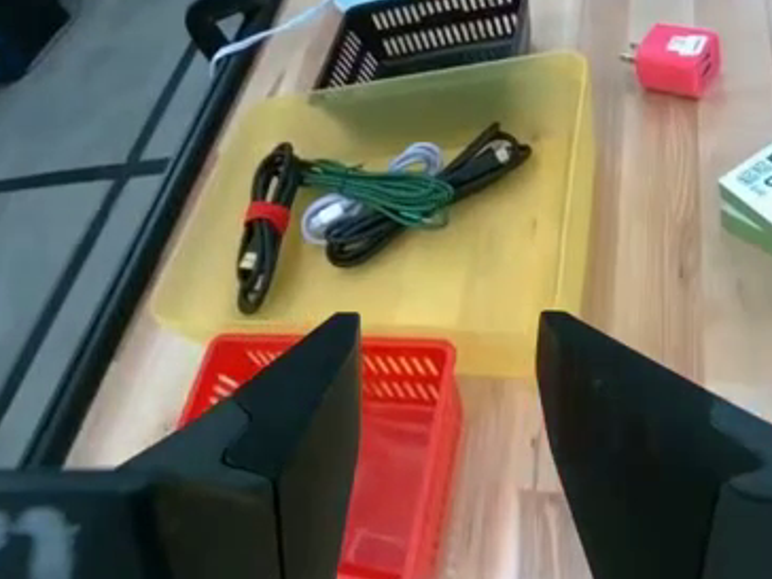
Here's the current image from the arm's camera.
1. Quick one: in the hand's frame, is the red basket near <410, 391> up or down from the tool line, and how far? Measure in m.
Down by 0.151 m.
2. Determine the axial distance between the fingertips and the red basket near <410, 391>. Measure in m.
0.214 m.
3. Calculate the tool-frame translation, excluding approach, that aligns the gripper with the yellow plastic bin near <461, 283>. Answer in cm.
Right by 3.0 cm, down by 11.9 cm.
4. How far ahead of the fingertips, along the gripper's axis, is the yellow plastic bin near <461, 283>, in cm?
28.2 cm.
